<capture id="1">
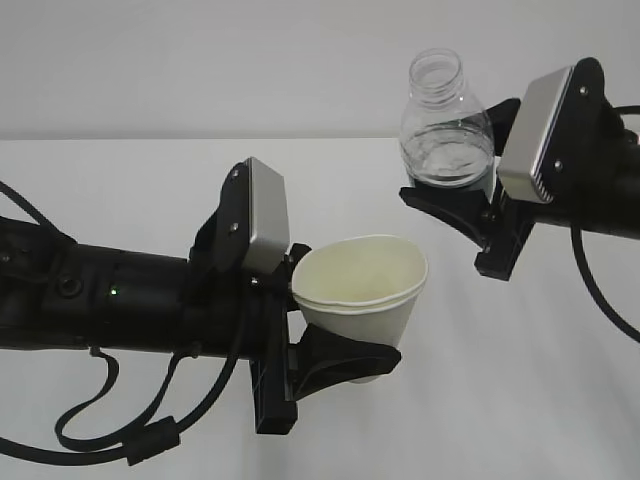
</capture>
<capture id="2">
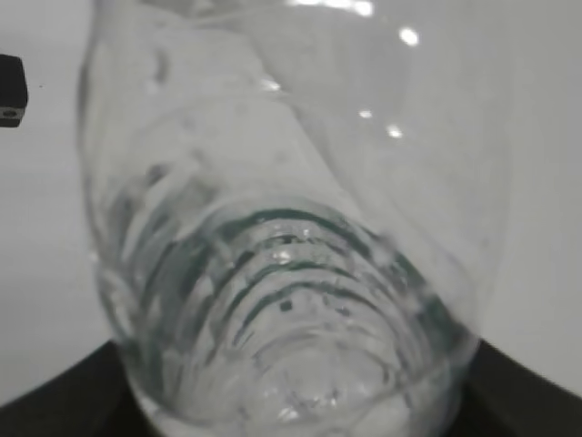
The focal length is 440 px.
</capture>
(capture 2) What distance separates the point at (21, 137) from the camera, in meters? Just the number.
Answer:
0.377
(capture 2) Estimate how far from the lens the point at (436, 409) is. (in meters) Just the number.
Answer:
0.085
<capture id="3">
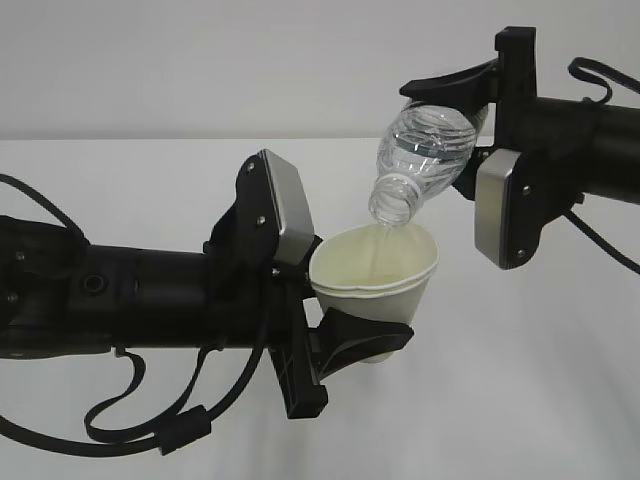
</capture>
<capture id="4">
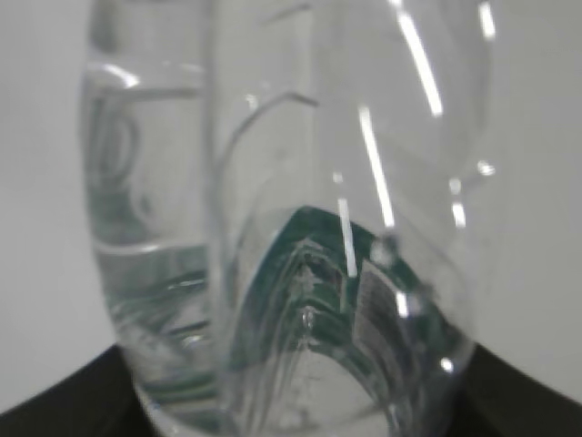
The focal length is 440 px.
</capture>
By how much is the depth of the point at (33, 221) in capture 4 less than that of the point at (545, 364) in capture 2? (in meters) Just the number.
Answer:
0.113
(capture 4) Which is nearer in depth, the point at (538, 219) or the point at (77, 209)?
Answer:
point at (538, 219)
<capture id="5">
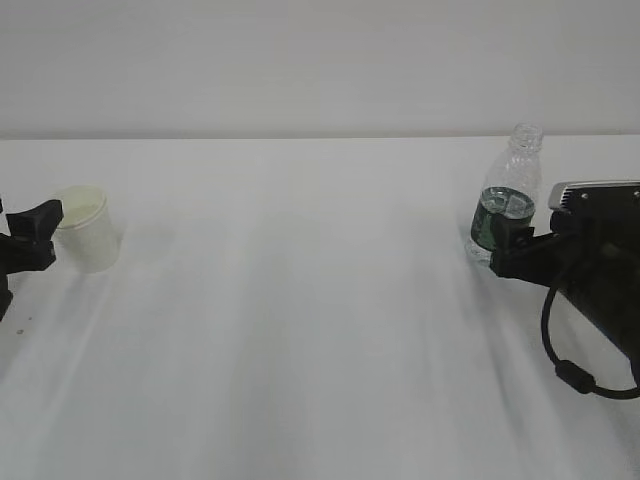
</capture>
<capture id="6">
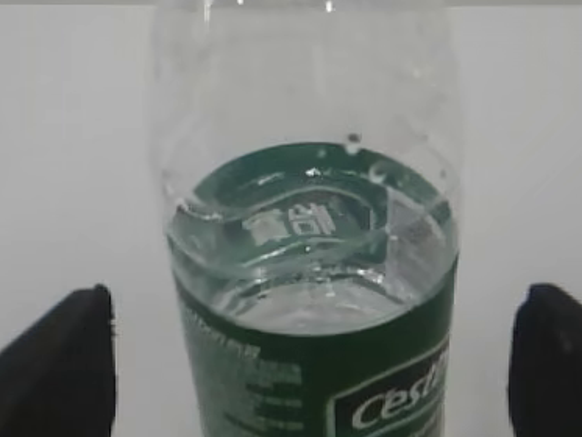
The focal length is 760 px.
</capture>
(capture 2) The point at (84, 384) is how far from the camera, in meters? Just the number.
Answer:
0.073
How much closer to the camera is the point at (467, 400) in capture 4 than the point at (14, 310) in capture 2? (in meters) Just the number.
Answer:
0.231
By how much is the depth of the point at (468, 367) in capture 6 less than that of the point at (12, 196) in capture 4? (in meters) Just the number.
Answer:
0.082
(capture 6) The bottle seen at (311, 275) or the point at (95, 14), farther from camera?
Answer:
point at (95, 14)
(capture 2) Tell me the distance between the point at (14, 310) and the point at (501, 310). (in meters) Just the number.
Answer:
0.441
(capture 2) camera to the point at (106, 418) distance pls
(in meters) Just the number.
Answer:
0.064
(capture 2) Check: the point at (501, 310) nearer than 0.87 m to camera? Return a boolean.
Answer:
True
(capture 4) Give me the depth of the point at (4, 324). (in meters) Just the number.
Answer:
0.309
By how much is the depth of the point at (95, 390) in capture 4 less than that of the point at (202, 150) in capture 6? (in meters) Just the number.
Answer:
0.250
